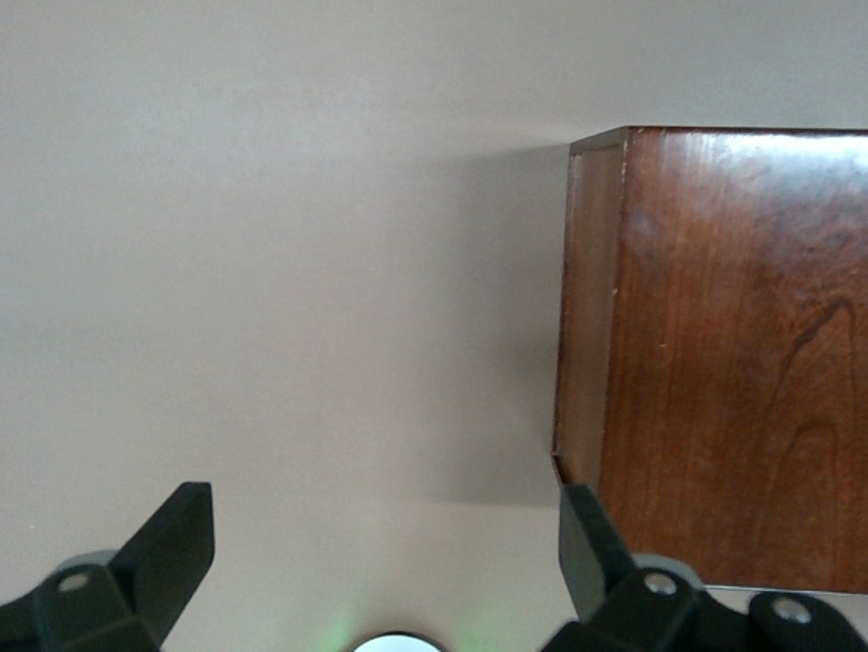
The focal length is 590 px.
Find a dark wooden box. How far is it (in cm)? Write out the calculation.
Pixel: (731, 370)
Edges: (728, 584), (737, 130)
Span in the image = √((737 − 728)² + (584 − 130)²) = 454 px
True span ≈ 33.7 cm
Depth = focal length × true span ÷ span in the image = 590 × 33.7 ÷ 454 = 43.8 cm
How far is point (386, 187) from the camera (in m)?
0.620
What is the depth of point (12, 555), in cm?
73.3
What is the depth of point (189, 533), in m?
0.140
